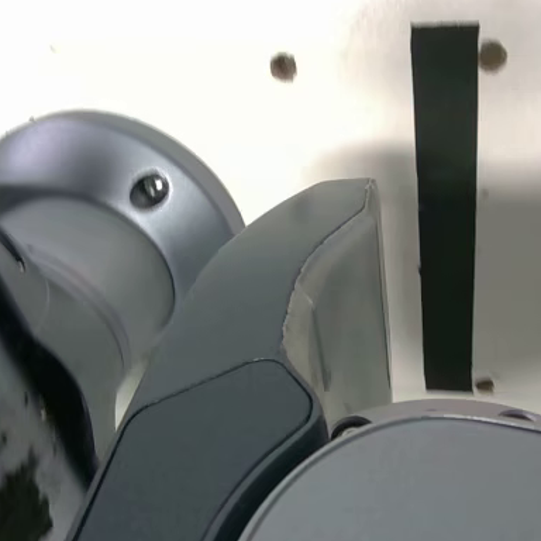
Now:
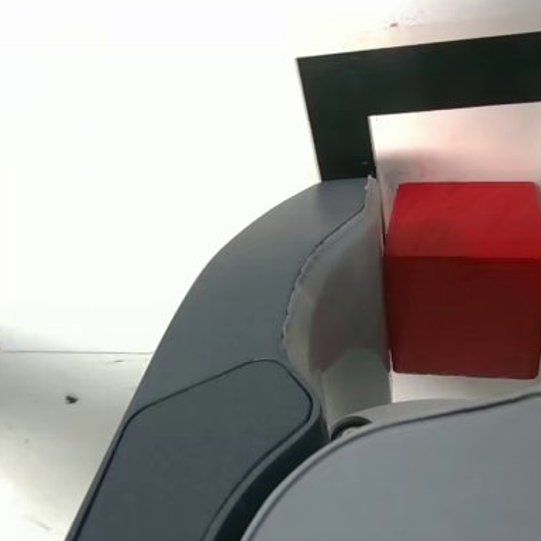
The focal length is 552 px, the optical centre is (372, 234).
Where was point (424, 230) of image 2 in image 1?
out of view
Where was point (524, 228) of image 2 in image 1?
out of view
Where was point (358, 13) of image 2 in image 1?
out of view
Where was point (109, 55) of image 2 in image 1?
out of view
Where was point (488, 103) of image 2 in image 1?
out of view
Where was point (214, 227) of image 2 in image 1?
out of view
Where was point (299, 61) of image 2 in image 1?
out of view
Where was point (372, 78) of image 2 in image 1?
out of view
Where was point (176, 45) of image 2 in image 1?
out of view
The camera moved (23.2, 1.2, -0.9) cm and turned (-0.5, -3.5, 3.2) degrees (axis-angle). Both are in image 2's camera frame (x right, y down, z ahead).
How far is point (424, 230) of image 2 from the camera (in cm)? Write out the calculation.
Same point in image 1: out of view, so can't triangulate
Estimated depth ≈ 14.1 cm
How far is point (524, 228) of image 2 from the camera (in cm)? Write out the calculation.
Same point in image 1: out of view, so can't triangulate
Estimated depth ≈ 13.8 cm
